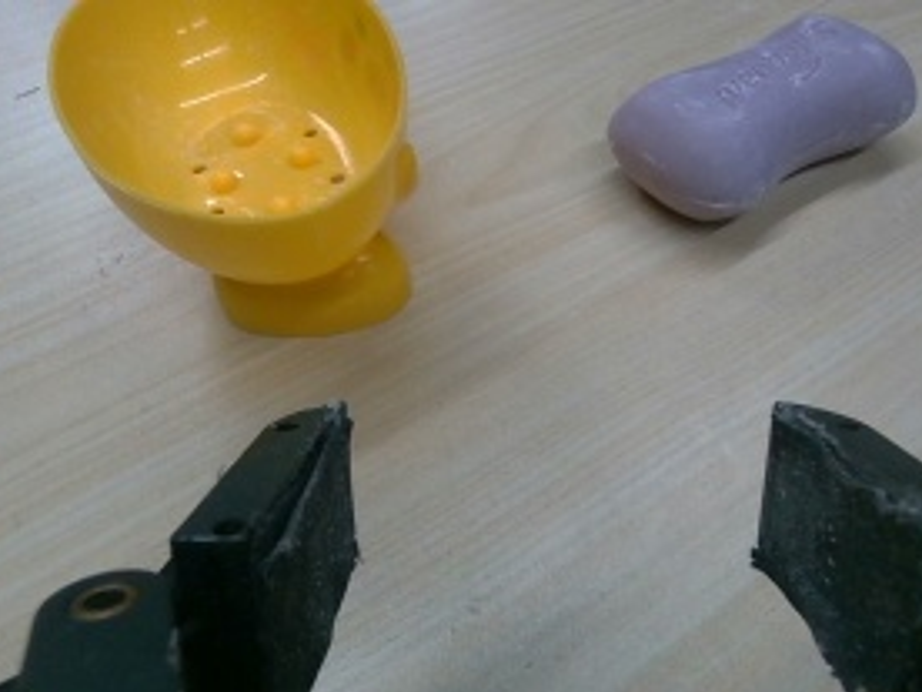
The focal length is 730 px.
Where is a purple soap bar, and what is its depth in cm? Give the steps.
Position in the image: (763, 111)
Opposite edges: (734, 56), (794, 175)
Size in pixels = sqrt((794 - 734)**2 + (175 - 56)**2) = 133 px
Physical size ~ 3.8 cm
Depth = focal length * physical size / size in pixels = 730 * 3.8 / 133 = 20.9 cm
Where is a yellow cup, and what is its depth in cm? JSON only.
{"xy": [235, 142], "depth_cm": 19.1}
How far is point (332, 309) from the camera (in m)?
0.181
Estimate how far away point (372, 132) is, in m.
0.181
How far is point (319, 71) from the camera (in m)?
0.194
